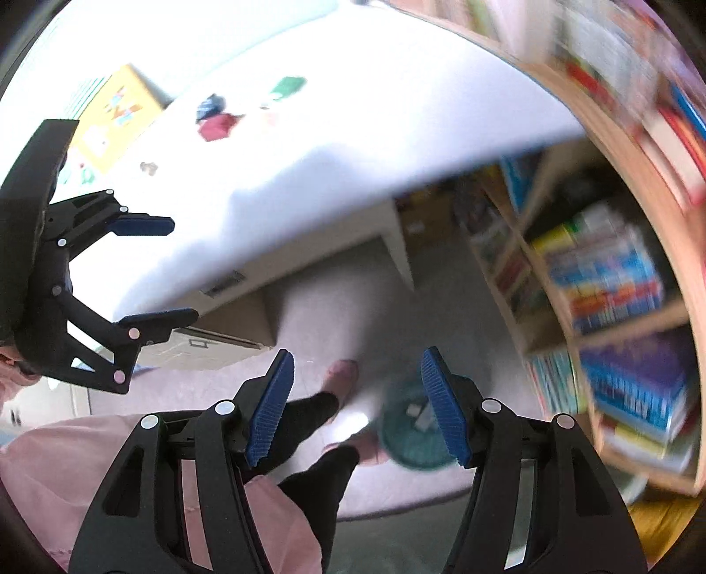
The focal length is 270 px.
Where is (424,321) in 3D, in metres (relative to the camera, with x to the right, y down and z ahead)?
(0.238, 0.115, 0.927)

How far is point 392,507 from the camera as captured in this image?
29.13 inches

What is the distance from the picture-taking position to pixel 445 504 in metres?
0.64

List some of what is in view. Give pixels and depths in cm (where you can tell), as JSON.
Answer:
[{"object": "yellow book", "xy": [115, 119]}, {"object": "cardboard box", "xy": [199, 340], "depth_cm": 65.9}]

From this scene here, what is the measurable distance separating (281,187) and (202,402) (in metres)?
1.21

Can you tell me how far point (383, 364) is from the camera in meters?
0.92

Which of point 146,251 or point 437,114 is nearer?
point 437,114

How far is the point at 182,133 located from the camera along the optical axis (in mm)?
375

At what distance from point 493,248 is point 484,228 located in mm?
71

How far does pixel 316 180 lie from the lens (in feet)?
0.78

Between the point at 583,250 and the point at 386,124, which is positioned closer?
the point at 386,124

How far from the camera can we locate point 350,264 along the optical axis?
1.05 m

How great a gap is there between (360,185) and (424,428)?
781mm

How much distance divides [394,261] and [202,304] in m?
0.73

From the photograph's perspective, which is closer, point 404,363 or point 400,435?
point 400,435

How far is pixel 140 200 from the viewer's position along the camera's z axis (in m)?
0.34

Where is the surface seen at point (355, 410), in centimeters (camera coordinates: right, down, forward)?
(-0.4, 43.4, 89.7)

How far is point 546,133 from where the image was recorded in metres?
0.19
